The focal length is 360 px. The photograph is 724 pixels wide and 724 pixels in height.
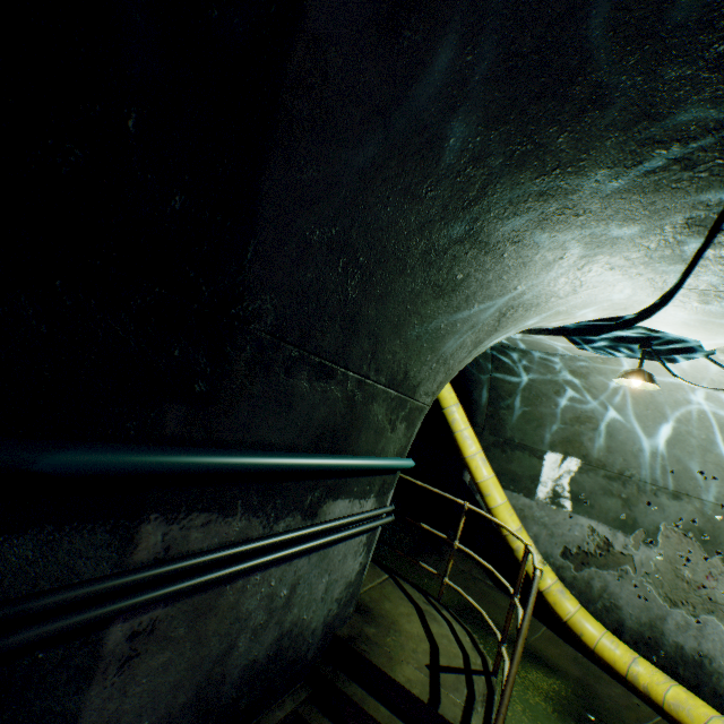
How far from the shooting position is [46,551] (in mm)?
1229

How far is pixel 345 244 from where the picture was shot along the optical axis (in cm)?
171

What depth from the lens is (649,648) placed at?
527 centimetres

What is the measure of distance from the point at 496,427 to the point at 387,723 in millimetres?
5738

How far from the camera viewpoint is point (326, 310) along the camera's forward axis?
191 centimetres

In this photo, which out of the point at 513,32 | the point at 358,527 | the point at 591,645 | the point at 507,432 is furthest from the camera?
the point at 507,432

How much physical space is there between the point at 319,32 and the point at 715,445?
6.63 m

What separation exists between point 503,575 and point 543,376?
155 inches

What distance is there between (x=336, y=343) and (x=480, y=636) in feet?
19.9

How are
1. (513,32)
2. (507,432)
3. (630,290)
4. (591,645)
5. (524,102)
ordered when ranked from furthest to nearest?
(507,432), (591,645), (630,290), (524,102), (513,32)

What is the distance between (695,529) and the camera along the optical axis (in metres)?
5.20

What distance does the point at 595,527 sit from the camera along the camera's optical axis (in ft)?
20.6

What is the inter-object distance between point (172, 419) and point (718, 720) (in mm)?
6831

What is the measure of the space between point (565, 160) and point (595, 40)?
21.7 inches

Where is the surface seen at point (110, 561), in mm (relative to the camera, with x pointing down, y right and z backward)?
(784, -989, -1422)

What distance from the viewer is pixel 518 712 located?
14.8 ft

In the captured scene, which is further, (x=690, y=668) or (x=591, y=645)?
(x=591, y=645)

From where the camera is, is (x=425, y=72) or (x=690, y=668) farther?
(x=690, y=668)

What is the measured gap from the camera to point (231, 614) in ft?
6.87

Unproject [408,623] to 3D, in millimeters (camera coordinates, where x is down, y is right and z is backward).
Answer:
(2775, 497, -3836)

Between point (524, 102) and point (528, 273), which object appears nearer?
point (524, 102)

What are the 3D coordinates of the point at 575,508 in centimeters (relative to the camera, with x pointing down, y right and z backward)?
(266, 387, -658)

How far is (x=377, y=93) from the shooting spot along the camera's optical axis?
1.27 metres
